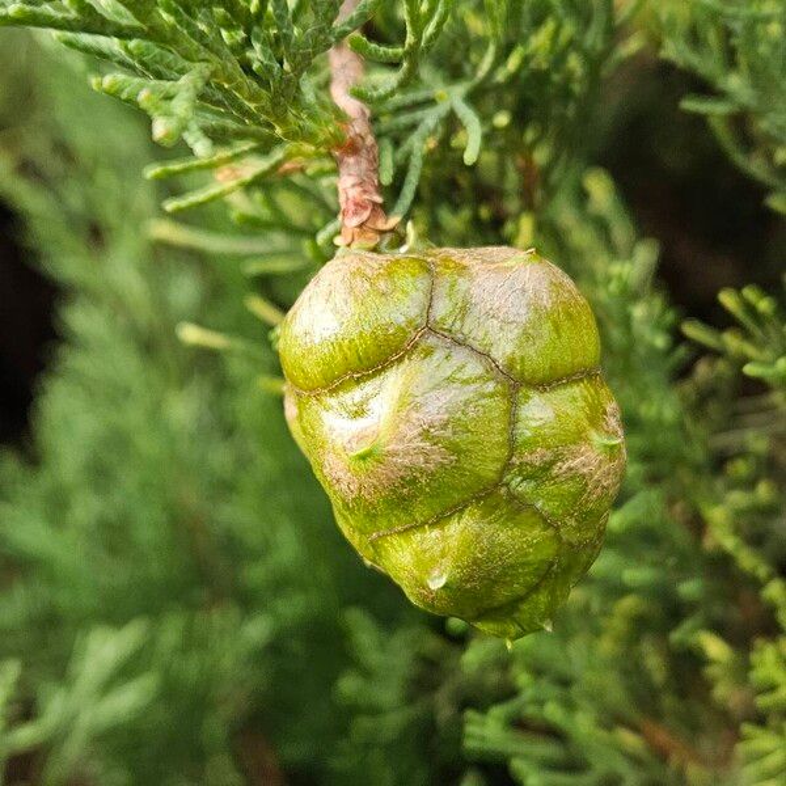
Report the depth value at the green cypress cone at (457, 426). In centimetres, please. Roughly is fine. 11 cm
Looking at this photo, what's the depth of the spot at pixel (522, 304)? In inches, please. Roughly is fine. 4 in
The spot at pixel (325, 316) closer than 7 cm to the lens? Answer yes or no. no
